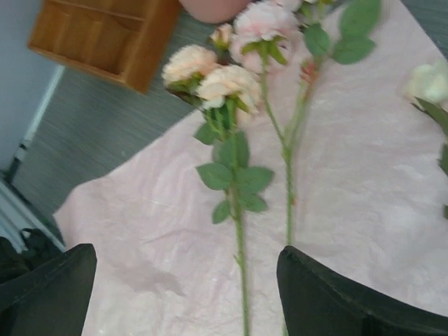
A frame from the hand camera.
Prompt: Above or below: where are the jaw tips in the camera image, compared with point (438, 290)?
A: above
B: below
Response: A

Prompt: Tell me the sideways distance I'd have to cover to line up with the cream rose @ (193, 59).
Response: 0.8 centimeters to the right

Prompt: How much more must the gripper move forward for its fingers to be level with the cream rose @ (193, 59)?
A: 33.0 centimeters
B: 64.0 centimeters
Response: A

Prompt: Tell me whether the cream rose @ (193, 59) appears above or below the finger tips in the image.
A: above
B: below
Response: A

